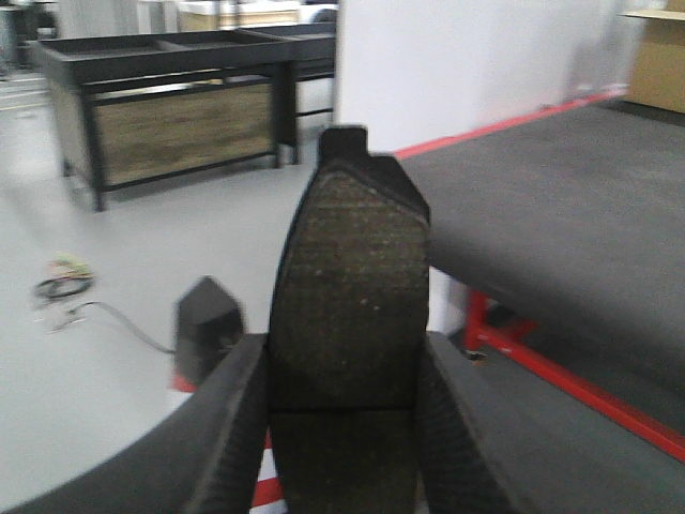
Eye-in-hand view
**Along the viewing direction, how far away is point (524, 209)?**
35.3 inches

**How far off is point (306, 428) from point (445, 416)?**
1.5 inches

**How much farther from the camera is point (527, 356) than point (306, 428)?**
66.0 inches

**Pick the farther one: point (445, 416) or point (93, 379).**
point (93, 379)

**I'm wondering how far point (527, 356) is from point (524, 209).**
41.2 inches

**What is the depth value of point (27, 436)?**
63.5 inches

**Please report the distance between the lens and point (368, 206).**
4.3 inches

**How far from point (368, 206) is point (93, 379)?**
78.4 inches

